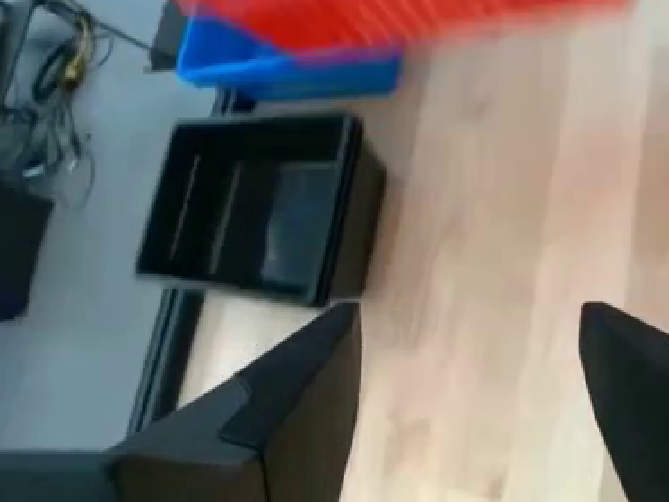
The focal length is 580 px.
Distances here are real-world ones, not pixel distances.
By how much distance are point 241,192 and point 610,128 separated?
0.264 meters

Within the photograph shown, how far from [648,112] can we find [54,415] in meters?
2.221

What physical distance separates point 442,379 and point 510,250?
0.269 feet

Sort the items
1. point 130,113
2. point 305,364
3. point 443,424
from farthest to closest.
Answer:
point 130,113
point 443,424
point 305,364

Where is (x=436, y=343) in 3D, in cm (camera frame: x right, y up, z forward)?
(5.9, -5.3, 33.2)

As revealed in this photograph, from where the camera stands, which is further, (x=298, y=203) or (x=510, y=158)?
(x=298, y=203)

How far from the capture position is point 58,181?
2.474 meters

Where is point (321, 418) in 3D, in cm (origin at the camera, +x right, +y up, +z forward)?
(-0.1, -2.2, 8.0)

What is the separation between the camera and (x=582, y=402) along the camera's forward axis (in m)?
0.275

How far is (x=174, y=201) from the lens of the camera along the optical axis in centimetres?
41.7

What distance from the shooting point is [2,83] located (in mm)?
2751

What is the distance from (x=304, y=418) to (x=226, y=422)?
0.010m

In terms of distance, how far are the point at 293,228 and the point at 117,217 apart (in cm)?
190.5

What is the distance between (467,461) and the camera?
30.5 centimetres

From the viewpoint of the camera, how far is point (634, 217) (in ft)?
0.909

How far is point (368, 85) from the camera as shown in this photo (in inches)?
14.97

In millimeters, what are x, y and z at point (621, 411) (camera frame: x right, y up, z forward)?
(43, -24, 83)

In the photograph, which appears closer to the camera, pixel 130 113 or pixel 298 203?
pixel 298 203

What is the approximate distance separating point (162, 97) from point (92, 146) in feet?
1.324

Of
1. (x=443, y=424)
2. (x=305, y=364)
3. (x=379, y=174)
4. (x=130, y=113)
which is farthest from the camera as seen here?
(x=130, y=113)

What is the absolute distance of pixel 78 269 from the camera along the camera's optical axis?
223.9 centimetres

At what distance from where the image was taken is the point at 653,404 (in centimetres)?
7.4

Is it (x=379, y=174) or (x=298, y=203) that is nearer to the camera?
(x=379, y=174)
